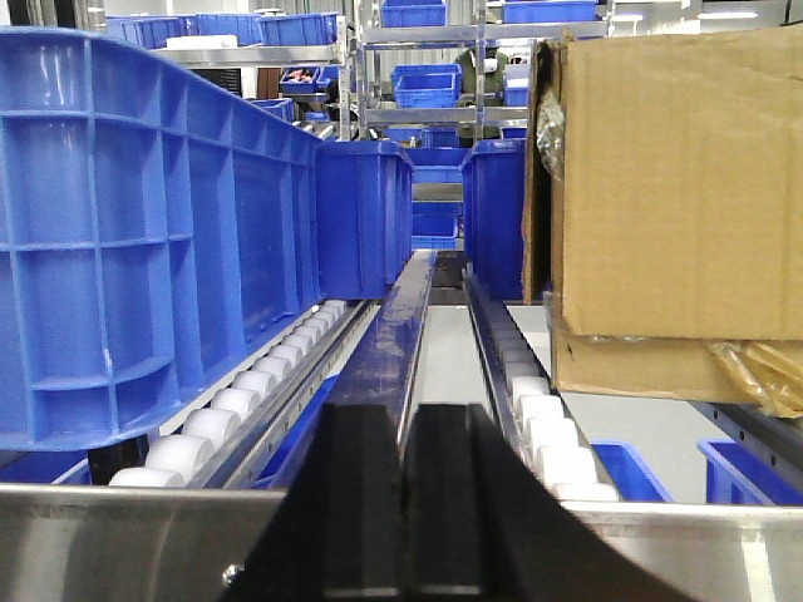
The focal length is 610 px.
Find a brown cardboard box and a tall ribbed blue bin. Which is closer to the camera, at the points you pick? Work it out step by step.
Brown cardboard box: at (684, 200), depth ≈ 31.4 cm
Tall ribbed blue bin: at (137, 237), depth ≈ 26.5 cm
Comparison: 26.5 < 31.4
Closer: tall ribbed blue bin
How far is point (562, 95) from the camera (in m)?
0.33
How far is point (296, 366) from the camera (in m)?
0.46
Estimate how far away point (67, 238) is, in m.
0.24
